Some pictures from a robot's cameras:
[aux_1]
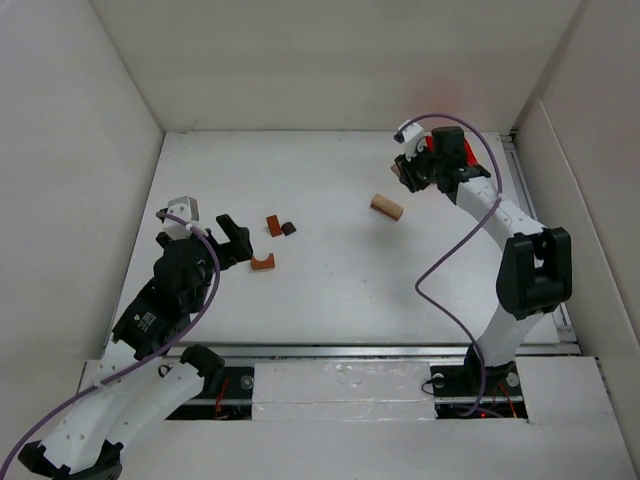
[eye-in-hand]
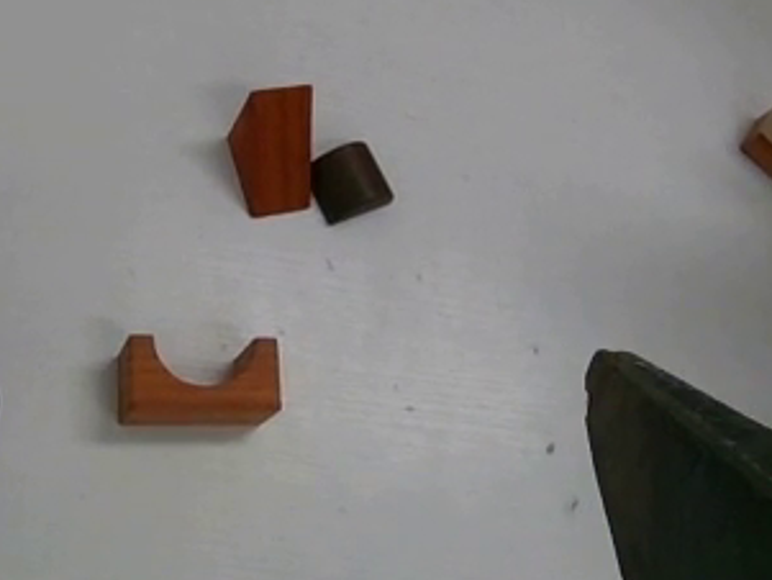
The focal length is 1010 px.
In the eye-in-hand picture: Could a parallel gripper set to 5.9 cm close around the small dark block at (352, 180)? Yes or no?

Yes.

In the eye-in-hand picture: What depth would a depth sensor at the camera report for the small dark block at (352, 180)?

44.7 cm.

